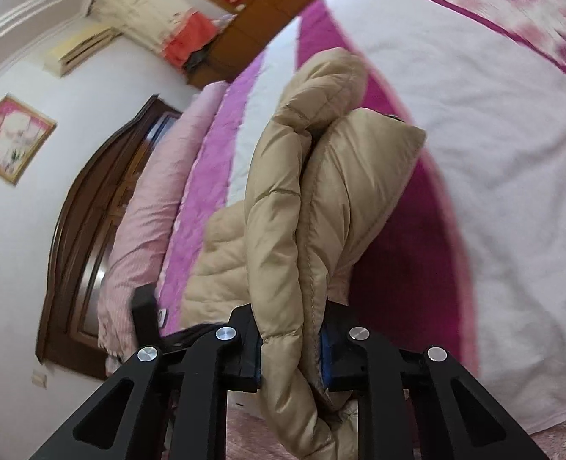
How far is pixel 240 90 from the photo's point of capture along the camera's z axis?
4.049 ft

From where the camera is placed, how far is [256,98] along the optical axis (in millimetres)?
848

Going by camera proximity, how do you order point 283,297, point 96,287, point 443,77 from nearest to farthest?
1. point 283,297
2. point 443,77
3. point 96,287

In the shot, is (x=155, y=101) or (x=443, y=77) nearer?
(x=443, y=77)

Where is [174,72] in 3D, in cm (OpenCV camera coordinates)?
(-112.3, -159.8, 211.1)

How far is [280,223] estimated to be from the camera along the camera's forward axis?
0.306ft

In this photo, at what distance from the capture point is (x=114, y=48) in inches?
64.75

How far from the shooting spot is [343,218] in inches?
3.97

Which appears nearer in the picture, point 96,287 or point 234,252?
point 234,252

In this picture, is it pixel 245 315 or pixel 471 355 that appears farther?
pixel 471 355

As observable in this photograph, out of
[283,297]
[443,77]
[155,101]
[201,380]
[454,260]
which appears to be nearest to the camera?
[201,380]

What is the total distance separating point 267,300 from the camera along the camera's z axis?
0.08 meters

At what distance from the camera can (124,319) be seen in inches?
30.50

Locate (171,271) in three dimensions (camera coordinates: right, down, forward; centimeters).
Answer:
(-39.3, 15.0, 84.6)

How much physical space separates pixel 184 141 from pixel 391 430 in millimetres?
1401

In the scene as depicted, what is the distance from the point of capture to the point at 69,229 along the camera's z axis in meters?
1.14

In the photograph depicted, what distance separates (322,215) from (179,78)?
9.014 feet

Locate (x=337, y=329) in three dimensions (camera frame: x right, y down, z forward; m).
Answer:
(0.019, 0.034, 0.083)

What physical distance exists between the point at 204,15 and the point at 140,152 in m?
1.51

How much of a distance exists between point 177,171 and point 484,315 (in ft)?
4.07

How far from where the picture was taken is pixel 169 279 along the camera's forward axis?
82.7cm

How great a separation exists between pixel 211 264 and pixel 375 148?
0.36m

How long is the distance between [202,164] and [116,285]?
2.061ft
